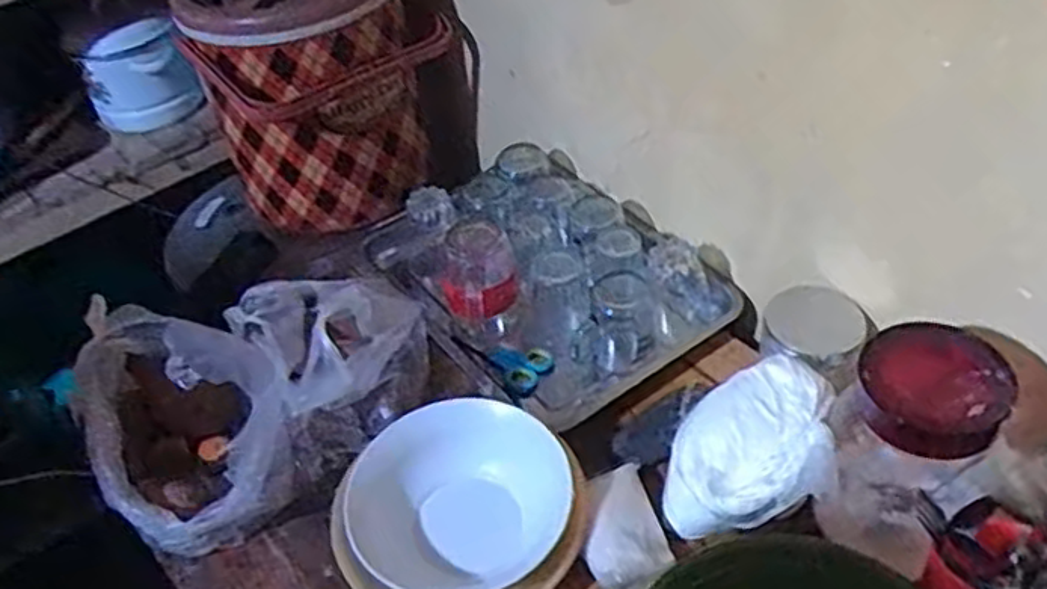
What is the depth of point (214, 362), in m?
0.746
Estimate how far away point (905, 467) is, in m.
0.629
